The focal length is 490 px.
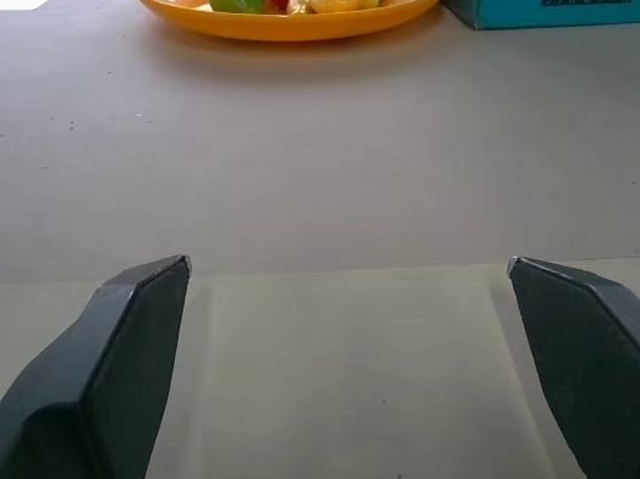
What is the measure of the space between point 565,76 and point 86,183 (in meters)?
0.232

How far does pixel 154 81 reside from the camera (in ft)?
0.785

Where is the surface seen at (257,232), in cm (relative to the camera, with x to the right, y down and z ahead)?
(-1.9, -0.2, 14.7)

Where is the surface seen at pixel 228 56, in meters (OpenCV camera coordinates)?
(-0.050, -0.101, 0.266)

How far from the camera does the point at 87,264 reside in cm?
13.5

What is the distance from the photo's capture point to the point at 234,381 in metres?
0.107

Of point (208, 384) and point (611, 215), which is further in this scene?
point (611, 215)

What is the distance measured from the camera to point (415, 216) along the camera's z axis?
15.4 centimetres

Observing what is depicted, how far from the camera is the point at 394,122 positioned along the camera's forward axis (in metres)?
0.203

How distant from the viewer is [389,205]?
6.22 inches

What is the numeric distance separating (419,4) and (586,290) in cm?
23.9

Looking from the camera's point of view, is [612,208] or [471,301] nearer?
[471,301]

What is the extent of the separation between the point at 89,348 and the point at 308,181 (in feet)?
0.377

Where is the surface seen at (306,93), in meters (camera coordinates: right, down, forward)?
(-0.006, -0.069, 0.228)

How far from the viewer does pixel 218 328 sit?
0.385 ft

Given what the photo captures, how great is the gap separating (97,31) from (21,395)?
0.307 metres

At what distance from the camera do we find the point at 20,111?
213 millimetres

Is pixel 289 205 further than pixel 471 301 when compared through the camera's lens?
Yes

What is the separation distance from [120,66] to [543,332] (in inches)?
9.77

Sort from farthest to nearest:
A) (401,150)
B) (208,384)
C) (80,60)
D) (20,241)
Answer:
(80,60), (401,150), (20,241), (208,384)

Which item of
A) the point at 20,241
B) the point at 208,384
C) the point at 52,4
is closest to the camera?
the point at 208,384

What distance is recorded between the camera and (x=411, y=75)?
0.248 m
